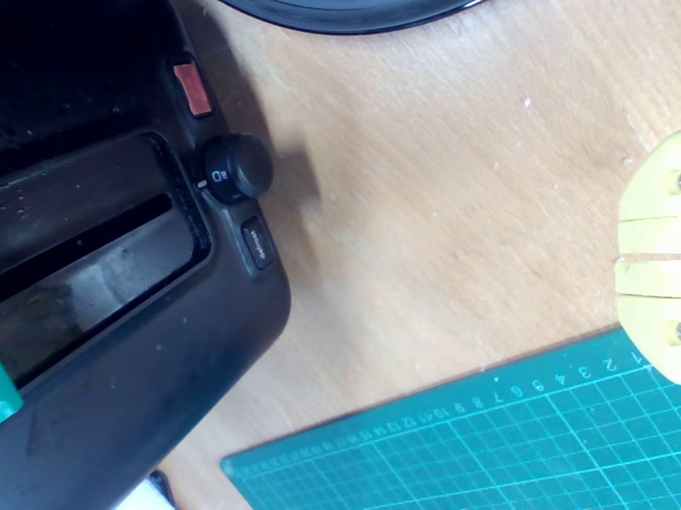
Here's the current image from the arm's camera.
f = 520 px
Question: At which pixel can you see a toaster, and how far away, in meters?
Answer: column 122, row 397, 0.17 metres

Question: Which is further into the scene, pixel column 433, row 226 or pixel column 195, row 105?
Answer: Pixel column 433, row 226

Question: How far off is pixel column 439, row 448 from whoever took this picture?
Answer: 0.31 metres

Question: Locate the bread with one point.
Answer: Not in frame

